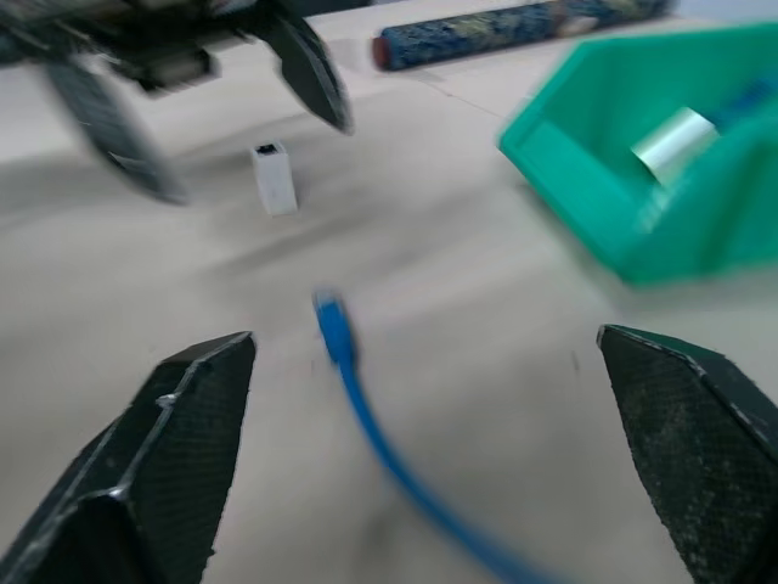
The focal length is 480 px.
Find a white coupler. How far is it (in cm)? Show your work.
Position in the image: (274, 178)
Endpoints: (268, 144), (281, 214)
Apparent size = √((281 − 268)² + (214 − 144)²) = 71 px
Physical size ≈ 3.8 cm
Depth = focal length × physical size / apparent size = 480 × 3.8 / 71 = 25.7 cm
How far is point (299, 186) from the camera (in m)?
0.285
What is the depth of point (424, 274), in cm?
21.7
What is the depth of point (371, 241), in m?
0.240
